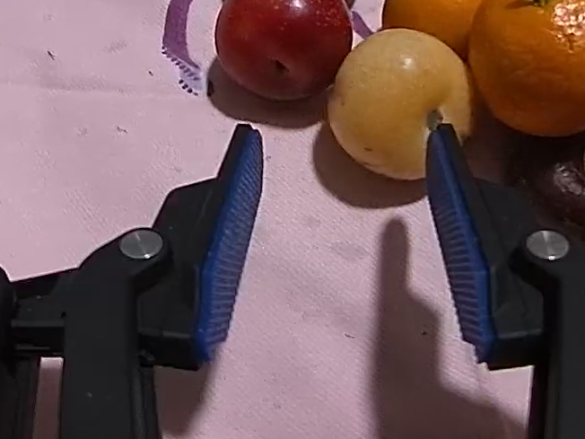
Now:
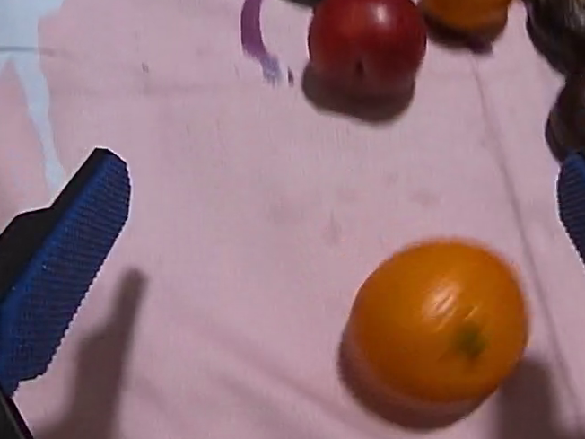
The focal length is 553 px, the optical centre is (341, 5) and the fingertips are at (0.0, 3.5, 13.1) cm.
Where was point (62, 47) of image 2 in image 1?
out of view
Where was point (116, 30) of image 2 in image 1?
[28, 9]
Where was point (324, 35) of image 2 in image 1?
[234, 24]
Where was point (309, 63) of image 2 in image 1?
[216, 60]
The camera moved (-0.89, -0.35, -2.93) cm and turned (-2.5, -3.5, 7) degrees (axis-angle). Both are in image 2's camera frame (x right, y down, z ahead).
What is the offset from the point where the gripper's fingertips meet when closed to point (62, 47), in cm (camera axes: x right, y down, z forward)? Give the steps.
Match in image 1: out of view, so can't triangulate
Depth by eye ≈ 20.2 cm
Right of the camera ≈ -11.2 cm
Down from the camera ≈ 1.7 cm
Offset = (right, down, depth) - fingertips = (-11.2, 1.7, 20.2) - (0.0, 3.5, 13.1) = (-11.2, -1.8, 7.1) cm
Would closing now pinch that exact spot? no
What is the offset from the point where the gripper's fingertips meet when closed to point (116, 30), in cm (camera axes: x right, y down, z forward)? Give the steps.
Match in image 1: (28, 9)
Lens distortion: too large to triangulate
Depth by eye ≈ 20.8 cm
Right of the camera ≈ -9.0 cm
Down from the camera ≈ 1.0 cm
Offset = (right, down, depth) - fingertips = (-9.0, 1.0, 20.8) - (0.0, 3.5, 13.1) = (-9.0, -2.5, 7.7) cm
Would closing now pinch that exact spot? no
